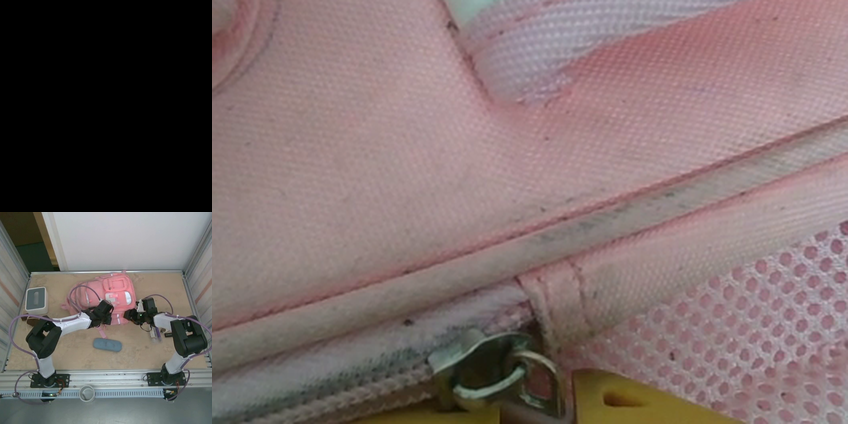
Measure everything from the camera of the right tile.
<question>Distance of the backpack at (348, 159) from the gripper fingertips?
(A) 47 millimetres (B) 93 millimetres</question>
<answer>A</answer>
